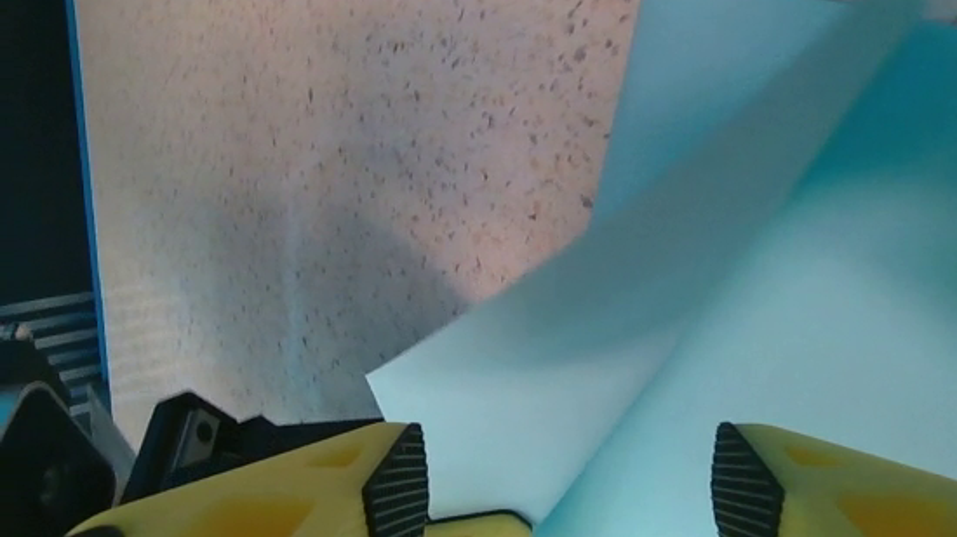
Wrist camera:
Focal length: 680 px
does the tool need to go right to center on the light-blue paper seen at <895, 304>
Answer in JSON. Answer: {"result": true}
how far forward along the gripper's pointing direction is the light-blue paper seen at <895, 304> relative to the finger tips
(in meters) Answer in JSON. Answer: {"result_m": 0.03}
